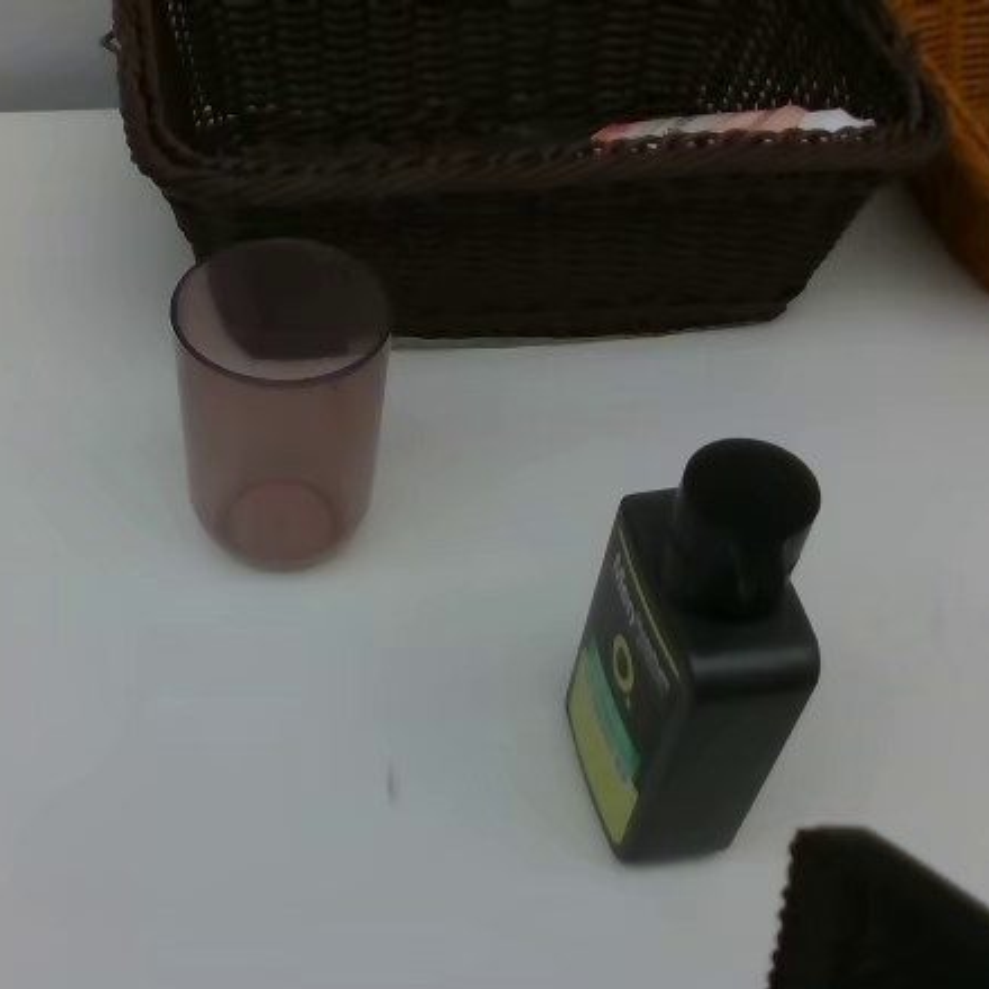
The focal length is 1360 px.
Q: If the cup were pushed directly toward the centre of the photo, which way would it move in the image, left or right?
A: Right.
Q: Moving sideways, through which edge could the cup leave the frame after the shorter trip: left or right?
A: Left.
